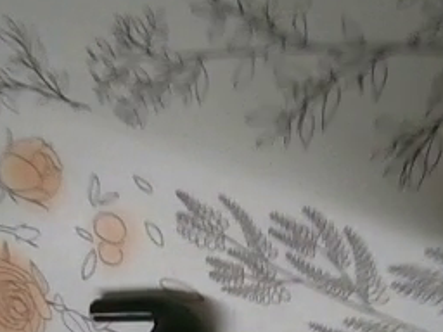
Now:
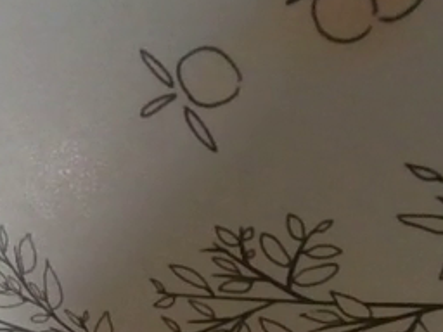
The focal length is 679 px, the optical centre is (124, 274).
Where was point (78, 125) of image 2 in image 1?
out of view
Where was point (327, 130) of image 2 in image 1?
out of view
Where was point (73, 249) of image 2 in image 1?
[53, 34]
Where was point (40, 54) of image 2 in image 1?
out of view
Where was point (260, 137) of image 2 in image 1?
out of view
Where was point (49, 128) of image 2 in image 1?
out of view
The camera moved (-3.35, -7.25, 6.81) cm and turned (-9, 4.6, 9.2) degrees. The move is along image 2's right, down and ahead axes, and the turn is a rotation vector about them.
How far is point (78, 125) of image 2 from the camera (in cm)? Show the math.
In image 1: out of view, so can't triangulate
Depth ≈ 6.9 cm
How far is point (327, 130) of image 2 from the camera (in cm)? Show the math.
In image 1: out of view, so can't triangulate
Depth ≈ 6.1 cm
